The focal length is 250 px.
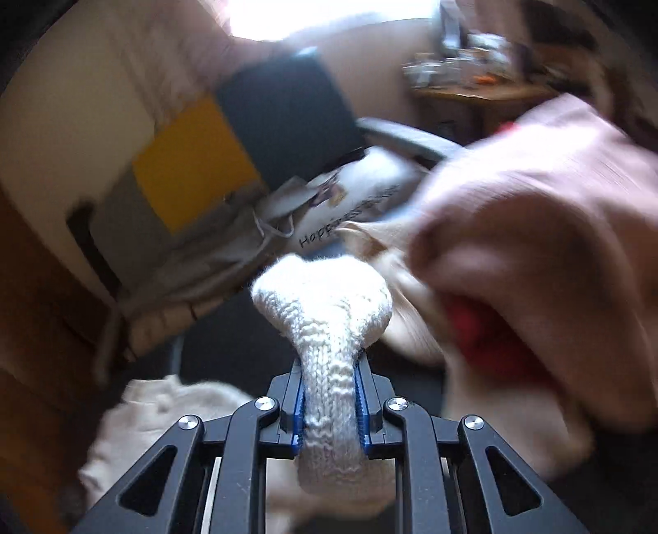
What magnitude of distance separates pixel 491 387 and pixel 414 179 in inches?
21.22

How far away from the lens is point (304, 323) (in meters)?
0.110

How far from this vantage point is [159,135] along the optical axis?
0.591m

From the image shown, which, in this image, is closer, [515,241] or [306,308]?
[306,308]

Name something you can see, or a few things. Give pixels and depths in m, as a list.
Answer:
- printed cushion (354, 201): 0.589 m

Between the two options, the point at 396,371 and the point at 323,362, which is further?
the point at 396,371

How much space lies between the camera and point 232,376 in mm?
303

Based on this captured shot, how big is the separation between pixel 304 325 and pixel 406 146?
648 millimetres

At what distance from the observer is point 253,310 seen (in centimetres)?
36.6

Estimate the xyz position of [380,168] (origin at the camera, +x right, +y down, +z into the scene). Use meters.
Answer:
(0.140, -0.320, 0.613)

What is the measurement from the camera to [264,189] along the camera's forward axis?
0.718 m

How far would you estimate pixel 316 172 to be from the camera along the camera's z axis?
29.25 inches

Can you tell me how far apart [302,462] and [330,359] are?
0.045 metres

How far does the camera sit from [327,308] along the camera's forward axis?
115 millimetres

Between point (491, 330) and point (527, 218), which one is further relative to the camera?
point (491, 330)

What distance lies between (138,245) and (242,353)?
30.71 inches

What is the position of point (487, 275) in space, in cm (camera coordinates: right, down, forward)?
(12.4, -0.9, 16.8)

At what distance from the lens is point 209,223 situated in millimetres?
693
